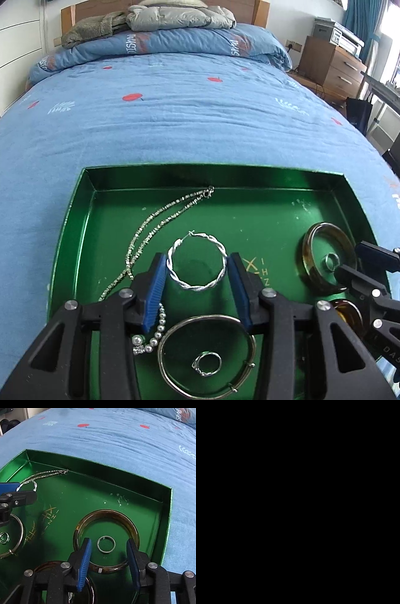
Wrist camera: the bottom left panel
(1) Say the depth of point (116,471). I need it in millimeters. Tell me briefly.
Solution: The estimated depth of point (116,471) from the camera is 174 millimeters.
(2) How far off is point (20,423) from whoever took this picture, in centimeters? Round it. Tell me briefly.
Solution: From the viewpoint of this photo, point (20,423) is 58 centimeters away.
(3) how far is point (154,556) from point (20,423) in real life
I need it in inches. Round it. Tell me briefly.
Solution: A string stretched from point (20,423) to point (154,556) would measure 38 inches.
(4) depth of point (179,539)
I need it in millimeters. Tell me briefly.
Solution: Along the camera's viewing axis, point (179,539) is 142 millimeters out.
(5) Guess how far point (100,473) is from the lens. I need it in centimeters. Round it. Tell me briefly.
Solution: In camera coordinates, point (100,473) has a depth of 19 centimeters.
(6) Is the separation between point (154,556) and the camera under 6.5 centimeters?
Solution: Nope
